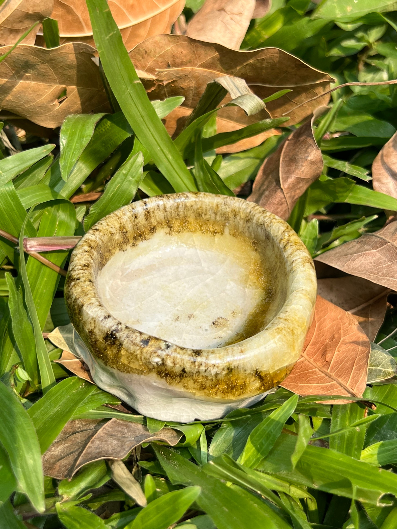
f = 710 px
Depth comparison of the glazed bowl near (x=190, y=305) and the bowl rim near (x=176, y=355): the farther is the glazed bowl.
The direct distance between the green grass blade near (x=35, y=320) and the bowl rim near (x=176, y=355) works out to 6 cm.
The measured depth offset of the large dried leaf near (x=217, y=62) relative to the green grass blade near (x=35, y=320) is 7 cm.
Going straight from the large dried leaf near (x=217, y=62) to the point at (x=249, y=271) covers 10 cm.
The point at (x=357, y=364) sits 27 cm from the camera.
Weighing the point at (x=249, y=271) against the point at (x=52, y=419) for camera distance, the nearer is the point at (x=52, y=419).
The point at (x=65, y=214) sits 30 cm from the camera.
